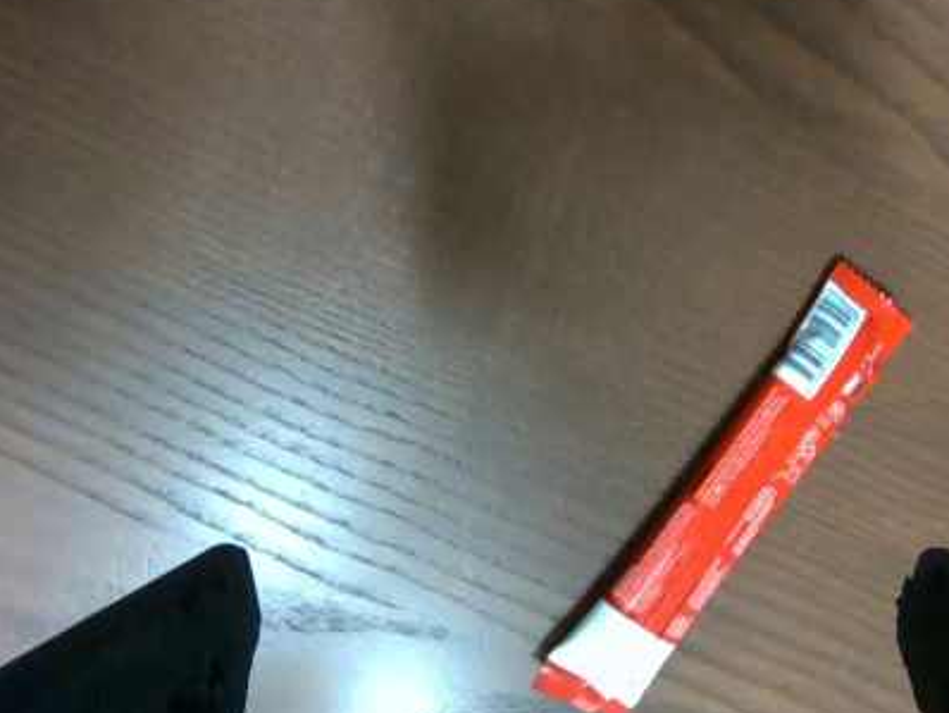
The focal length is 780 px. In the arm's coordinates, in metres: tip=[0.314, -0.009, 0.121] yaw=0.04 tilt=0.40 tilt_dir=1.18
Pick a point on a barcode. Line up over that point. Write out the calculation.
Barcode: pixel (835, 318)
Where the gripper would land: (490, 393)
Error right in the picture ≈ 0.102 m
Error up in the picture ≈ 0.022 m
Picture right, in the arm's axes = (cos(yaw), sin(yaw)) = (cos(0.04), sin(0.04)) = (0.999, 0.040)
Picture up, in the arm's axes = (-sin(yaw), cos(yaw)) = (-0.040, 0.999)
Move = error right × picture right + error up × picture up = 0.102 × (0.999, 0.040) + 0.022 × (-0.040, 0.999) = (0.101, 0.026) m
Goal = tip + move = (0.314, -0.009) + (0.101, 0.026) = (0.415, 0.017) m
Length of the move = √(0.101² + 0.026²) = 0.104 m
Already lined up (within 0.02 m)? 0.104 ≥ 0.02, so no
